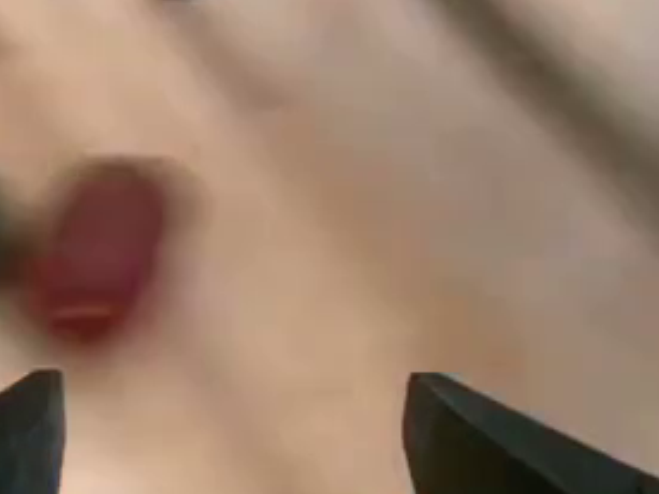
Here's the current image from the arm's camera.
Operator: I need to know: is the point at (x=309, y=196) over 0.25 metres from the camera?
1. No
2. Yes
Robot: 2
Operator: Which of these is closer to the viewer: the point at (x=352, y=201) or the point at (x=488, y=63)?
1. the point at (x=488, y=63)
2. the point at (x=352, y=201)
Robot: 2
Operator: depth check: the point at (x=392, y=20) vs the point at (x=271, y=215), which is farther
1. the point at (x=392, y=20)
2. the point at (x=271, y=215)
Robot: 1
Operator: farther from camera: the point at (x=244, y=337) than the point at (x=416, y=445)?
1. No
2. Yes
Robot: 2
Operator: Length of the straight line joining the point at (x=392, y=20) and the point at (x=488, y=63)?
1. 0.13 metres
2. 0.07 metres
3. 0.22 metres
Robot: 2
